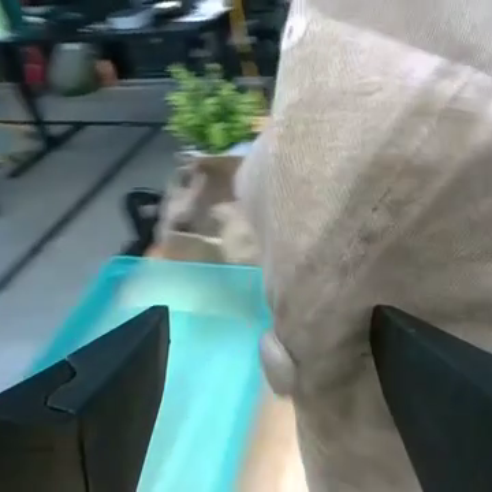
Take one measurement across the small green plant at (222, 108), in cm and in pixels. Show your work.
True size ~ 12.8 cm
Edge pixels: (171, 108), (263, 108)
Size in pixels = 263 - 171 = 92 px
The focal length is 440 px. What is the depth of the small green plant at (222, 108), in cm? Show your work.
Distance from the camera = focal length * true size / size in pixels = 440 * 12.8 / 92 = 61.2 cm
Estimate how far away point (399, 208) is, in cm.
9.3
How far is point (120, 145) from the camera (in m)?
3.043
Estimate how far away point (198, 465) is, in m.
0.352
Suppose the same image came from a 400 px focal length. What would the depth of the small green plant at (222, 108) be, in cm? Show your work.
Distance from the camera = focal length * true size / size in pixels = 400 * 12.8 / 92 = 55.7 cm
